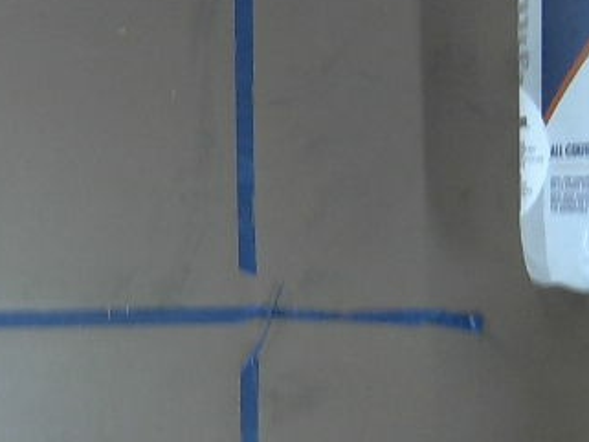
Question: the camera and the spot at <226, 221> less than 100 cm apart? (yes/no)
Answer: yes

Question: Need depth of the spot at <250, 68> from the camera. Report lengths in cm.
Answer: roughly 47.7 cm

Question: What is the distance between the camera and the spot at <184, 197> in cm?
Answer: roughly 48.0 cm

Question: Tell me how far into the scene the spot at <536, 178> sits, measured from the camera. Report lengths in cm.
Answer: roughly 44.2 cm

Question: Estimate depth: the spot at <558, 325>. Report lengths in cm.
Answer: roughly 50.4 cm

Question: From where this photo was taken, how far away is the spot at <488, 349> in cm?
Answer: roughly 50.2 cm

Question: Not the pixel distance, the real one: how far is the spot at <488, 349> from the spot at <558, 325> in cm?
Answer: roughly 4.3 cm

